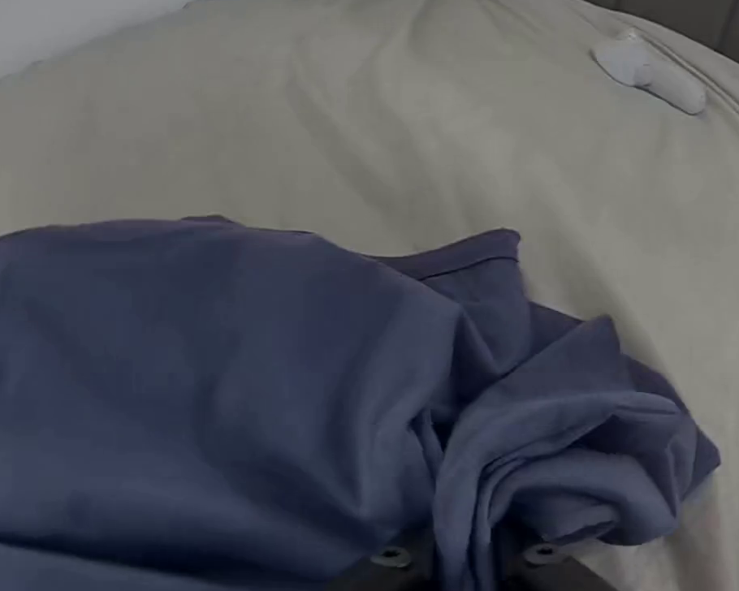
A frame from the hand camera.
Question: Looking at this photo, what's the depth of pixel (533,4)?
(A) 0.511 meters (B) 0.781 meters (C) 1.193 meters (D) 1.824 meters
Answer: A

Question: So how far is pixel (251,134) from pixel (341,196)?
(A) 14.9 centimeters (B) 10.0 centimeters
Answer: B

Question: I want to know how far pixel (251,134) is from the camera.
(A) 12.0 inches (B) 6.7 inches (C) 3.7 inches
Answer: A

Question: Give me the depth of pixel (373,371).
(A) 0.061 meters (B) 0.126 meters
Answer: B

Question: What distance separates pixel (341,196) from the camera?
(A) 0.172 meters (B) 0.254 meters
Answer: B

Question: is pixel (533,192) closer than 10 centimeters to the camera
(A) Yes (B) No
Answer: B

